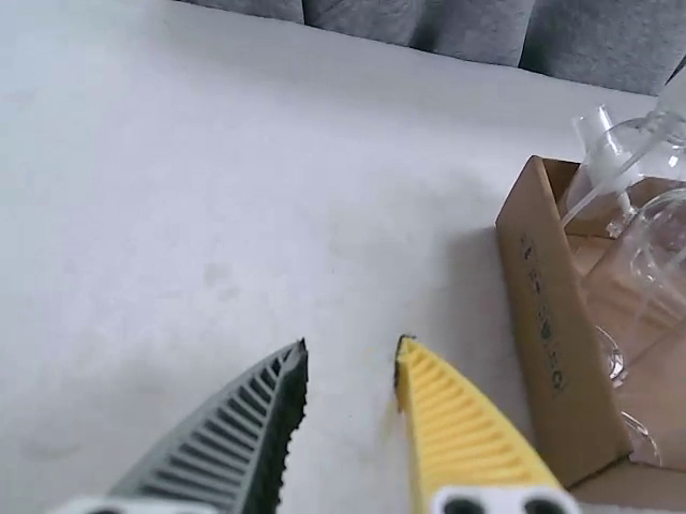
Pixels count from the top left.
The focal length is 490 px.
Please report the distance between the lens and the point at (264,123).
It's about 0.364 meters away.

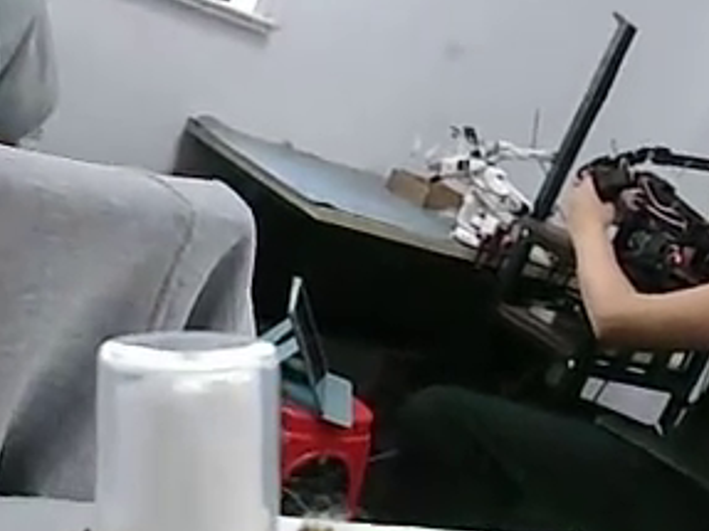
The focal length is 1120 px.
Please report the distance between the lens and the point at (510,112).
It's about 3.070 meters away.

